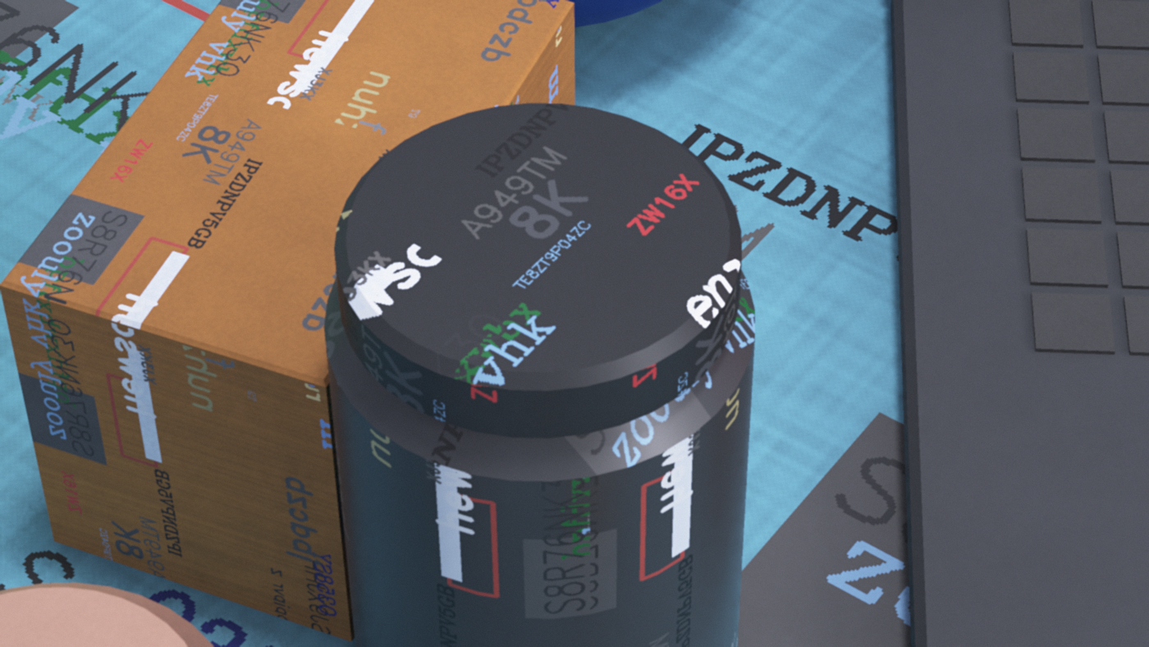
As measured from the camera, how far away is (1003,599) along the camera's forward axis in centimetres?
54.1

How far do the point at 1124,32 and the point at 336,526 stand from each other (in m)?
0.23

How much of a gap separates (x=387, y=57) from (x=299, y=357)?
0.08m

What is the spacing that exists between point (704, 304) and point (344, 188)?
10.4cm

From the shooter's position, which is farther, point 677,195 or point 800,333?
point 800,333

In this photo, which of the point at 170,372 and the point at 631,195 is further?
the point at 170,372

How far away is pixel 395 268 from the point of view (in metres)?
0.46

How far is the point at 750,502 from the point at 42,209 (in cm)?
17.4

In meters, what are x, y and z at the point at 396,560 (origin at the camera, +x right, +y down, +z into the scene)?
(-0.030, 0.040, 0.480)

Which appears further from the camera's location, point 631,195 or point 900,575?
point 900,575

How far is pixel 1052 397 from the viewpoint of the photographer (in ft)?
1.89

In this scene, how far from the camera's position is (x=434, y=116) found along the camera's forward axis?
544 mm

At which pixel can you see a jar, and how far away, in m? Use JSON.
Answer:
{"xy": [542, 387], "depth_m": 0.440}

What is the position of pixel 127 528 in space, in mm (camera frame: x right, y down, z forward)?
(-86, 39, 552)

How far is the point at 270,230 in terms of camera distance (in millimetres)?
522

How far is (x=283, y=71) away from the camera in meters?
0.55

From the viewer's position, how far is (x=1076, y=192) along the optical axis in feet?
2.02

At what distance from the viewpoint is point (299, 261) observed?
0.52 metres
